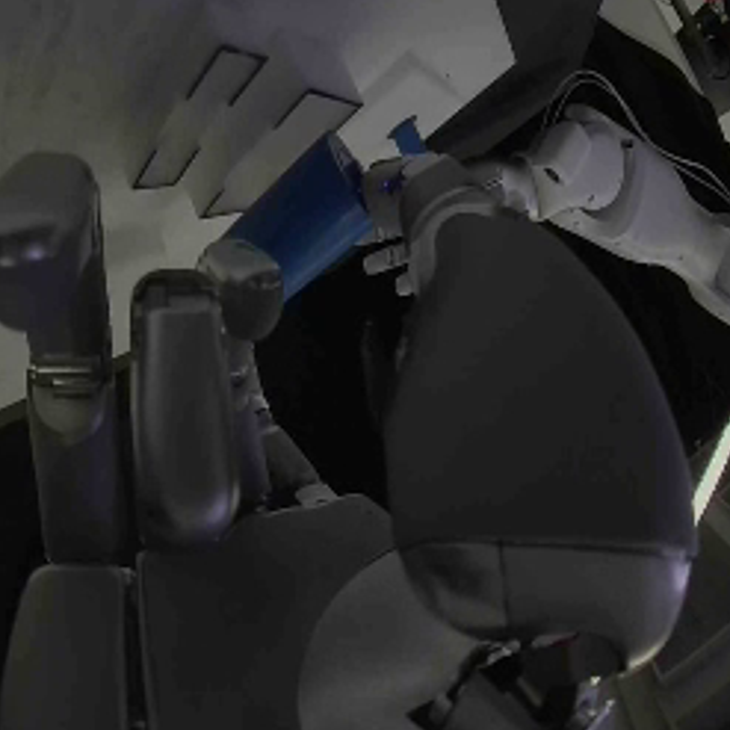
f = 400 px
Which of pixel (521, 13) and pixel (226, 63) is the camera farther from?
pixel (521, 13)
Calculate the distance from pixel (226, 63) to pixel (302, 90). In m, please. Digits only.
0.030
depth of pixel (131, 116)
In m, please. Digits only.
0.094
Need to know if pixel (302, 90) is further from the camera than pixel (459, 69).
Nope
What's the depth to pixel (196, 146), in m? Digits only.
0.112
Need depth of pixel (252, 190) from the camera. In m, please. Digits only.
0.161
